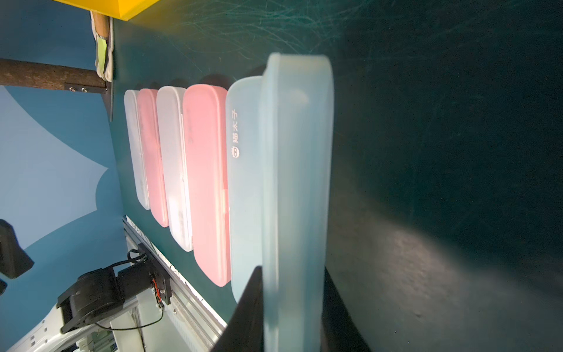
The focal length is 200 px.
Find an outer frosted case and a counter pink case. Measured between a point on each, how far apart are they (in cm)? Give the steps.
Outer frosted case: pixel (171, 94), depth ≈ 24.6 cm
Counter pink case: pixel (204, 98), depth ≈ 19.4 cm
Difference in the image plane ≈ 6.5 cm
Depth difference = 24.6 − 19.4 = 5.2 cm
Distance = √(difference in the image plane² + depth difference²) = √(6.5² + 5.2²) = 8.3 cm
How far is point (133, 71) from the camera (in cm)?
36.3
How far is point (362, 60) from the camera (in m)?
0.114
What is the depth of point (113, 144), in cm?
61.1
